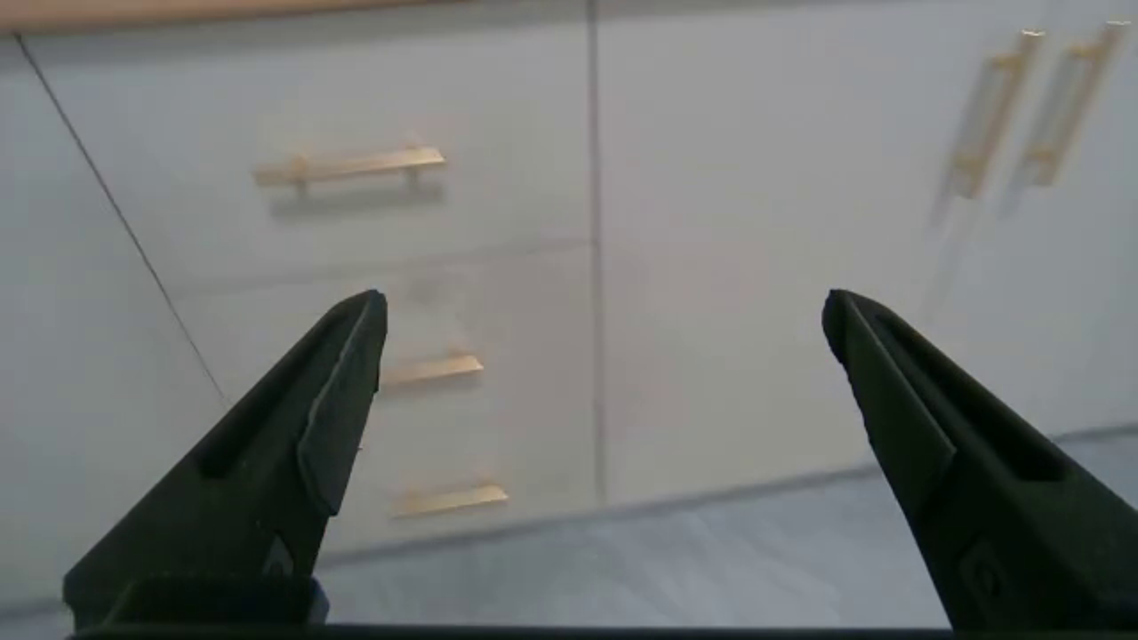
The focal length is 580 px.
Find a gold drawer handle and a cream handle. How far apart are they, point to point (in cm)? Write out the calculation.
Gold drawer handle: at (436, 504), depth: about 80.1 cm
Cream handle: at (1009, 63), depth: about 57.1 cm
Offset across the image: about 80.2 cm
Depth offset = 80.1 - 57.1 = 23.0 cm
Straight-line distance = sqrt(offset across the image^2 + depth offset^2) = sqrt(80.2^2 + 23.0^2) = 83.4 cm
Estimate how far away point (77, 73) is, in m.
0.420
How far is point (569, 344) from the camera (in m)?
0.689
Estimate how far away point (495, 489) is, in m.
0.817
